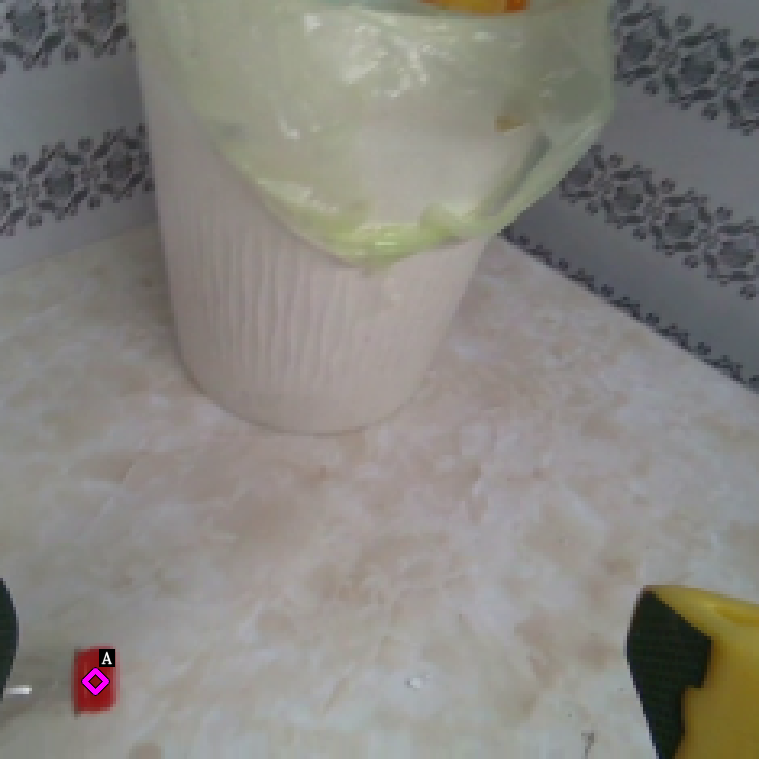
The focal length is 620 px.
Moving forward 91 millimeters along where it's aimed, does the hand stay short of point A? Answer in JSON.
{"answer": true}
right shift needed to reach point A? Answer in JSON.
{"answer": false}
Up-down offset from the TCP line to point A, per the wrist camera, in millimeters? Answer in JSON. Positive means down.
{"down_mm": 193}
